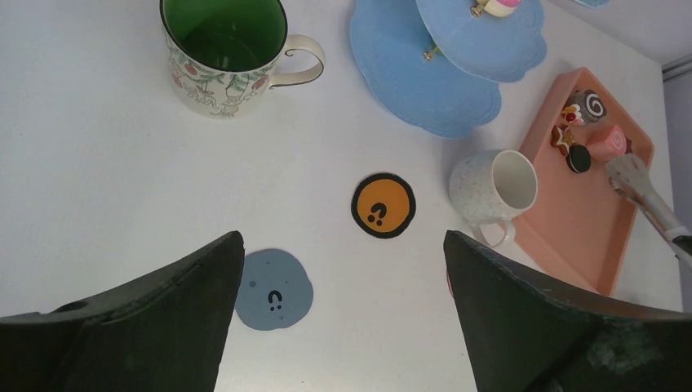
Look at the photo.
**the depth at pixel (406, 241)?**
44.9 cm

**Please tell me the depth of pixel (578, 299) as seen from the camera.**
7.5 cm

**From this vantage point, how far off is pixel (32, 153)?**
31.2 cm

